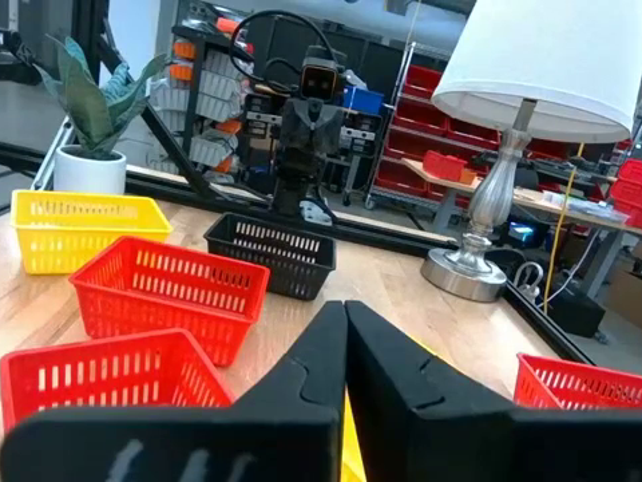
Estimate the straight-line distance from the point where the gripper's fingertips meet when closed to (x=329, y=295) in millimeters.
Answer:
441

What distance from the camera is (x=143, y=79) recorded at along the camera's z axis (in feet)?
2.04

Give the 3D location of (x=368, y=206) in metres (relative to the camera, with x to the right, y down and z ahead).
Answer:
(0.485, -0.352, 4.572)

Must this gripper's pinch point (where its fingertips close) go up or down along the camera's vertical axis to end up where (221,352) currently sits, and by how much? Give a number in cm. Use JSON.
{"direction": "down", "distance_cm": 7.2}

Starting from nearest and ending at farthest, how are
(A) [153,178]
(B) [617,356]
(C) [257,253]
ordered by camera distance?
(C) [257,253] → (A) [153,178] → (B) [617,356]

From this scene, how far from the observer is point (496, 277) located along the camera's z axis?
26.36 inches

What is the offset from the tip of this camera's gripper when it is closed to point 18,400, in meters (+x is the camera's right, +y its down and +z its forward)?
(-0.174, 0.070, 0.122)

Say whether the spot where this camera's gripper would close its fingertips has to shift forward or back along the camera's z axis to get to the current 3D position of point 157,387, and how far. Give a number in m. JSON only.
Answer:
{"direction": "forward", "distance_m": 0.186}

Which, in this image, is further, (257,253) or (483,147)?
(483,147)

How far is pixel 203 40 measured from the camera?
94.91 inches

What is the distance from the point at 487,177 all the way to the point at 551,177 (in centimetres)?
329.3

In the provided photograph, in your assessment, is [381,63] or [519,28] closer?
[519,28]

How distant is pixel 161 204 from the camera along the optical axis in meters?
0.71

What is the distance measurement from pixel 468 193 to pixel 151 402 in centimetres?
256.3

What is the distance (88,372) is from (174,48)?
2589mm

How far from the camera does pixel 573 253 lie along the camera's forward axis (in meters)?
3.40

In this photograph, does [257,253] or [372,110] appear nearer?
[257,253]

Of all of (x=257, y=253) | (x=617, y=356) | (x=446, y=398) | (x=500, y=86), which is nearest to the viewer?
(x=446, y=398)

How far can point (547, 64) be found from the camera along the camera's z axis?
0.51 meters

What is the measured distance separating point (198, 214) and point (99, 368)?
0.46 metres

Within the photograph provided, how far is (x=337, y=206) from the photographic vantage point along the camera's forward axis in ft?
14.18

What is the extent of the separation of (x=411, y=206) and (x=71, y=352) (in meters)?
4.56

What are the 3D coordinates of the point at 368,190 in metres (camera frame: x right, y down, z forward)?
(0.483, -0.516, 4.551)

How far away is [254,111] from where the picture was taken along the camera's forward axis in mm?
570

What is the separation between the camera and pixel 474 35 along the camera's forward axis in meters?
0.57

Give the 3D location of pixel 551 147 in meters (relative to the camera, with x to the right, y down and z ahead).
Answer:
(1.886, -0.761, 3.658)

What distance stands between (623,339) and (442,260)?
2.99 m
